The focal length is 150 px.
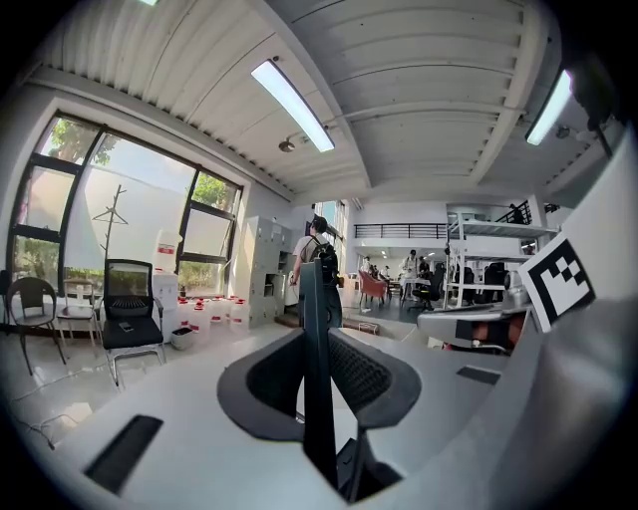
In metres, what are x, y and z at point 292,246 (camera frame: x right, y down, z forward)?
(-0.420, -0.238, 3.002)

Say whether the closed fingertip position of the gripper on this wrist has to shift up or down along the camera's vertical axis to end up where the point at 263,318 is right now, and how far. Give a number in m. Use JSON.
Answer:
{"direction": "down", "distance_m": 0.958}

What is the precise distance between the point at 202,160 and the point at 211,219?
97.8cm

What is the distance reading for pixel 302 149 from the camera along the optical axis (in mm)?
2009

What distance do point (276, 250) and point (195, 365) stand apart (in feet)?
6.596

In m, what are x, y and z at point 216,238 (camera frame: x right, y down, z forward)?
(-1.677, -0.345, 2.340)

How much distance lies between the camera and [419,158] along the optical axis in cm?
175.0

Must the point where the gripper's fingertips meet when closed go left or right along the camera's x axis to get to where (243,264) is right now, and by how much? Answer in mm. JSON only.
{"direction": "left", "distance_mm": 1113}

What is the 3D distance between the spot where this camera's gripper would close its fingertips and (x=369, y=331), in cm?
243.1

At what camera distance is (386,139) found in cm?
158.3

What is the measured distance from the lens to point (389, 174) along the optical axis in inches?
91.28

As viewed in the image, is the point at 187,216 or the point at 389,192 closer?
the point at 187,216

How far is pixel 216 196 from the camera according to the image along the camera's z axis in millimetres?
2283

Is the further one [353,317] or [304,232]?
[304,232]

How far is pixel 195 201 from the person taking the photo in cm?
192.9

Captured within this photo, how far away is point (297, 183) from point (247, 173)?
1.086 m

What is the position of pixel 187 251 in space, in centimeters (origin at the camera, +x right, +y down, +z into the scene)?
(-192.6, -10.5, 191.4)

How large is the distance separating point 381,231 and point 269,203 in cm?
444.6

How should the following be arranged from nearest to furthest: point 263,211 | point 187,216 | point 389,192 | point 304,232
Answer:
point 187,216, point 389,192, point 263,211, point 304,232

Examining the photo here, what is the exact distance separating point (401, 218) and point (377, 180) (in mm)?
3621

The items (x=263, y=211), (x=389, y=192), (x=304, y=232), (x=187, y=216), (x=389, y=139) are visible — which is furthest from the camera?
(x=304, y=232)

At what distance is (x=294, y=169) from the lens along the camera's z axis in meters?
2.565

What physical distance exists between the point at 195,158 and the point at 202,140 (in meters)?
0.316

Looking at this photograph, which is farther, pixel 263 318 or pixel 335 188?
pixel 335 188

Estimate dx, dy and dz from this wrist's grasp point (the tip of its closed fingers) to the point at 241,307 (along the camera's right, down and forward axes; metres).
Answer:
(-1.035, 0.652, 1.872)

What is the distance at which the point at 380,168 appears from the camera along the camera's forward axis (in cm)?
221.5

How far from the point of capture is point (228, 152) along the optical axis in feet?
6.402
